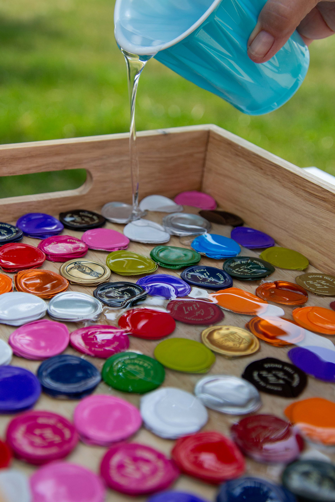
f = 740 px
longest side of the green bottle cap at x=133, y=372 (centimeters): 2.9
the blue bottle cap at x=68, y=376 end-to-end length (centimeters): 2.9
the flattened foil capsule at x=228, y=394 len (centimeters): 3.1
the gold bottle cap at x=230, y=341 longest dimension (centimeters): 3.0
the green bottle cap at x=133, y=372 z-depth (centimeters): 34.8
